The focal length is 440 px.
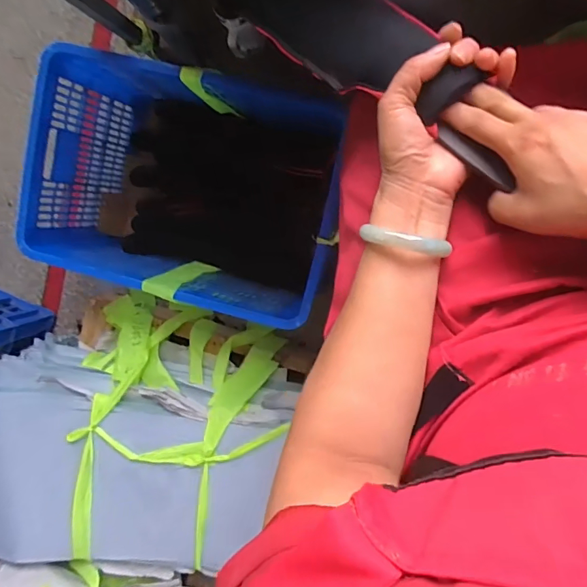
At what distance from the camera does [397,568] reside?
180mm

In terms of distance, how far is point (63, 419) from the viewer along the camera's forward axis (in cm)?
116.1

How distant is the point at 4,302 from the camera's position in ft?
3.992

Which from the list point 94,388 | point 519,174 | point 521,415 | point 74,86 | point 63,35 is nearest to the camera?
point 521,415

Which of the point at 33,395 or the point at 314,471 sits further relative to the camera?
the point at 33,395

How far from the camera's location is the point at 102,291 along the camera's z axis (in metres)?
1.168

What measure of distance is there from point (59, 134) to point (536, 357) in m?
0.945

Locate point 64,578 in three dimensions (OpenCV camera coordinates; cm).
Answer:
(-49.3, 61.4, 103.8)

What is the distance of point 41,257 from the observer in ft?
2.891

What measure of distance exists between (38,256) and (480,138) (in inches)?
33.36

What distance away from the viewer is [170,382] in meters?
0.965

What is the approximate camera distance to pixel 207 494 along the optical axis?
3.067ft

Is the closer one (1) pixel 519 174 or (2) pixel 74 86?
(1) pixel 519 174

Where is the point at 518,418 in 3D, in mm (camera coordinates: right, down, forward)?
(130, 71, 253)

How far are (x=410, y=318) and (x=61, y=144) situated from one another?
87.1 cm

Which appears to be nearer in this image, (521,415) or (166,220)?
(521,415)

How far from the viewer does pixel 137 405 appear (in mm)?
954

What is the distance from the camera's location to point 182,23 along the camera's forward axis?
77.5 cm

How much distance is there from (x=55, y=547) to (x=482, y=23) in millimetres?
1402

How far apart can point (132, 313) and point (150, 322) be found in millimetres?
80

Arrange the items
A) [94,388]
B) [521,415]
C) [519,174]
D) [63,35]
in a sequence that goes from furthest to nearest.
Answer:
[63,35], [94,388], [519,174], [521,415]

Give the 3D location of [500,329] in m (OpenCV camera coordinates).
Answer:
(0.149, 0.025, 0.311)

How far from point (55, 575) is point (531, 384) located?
1.168 m
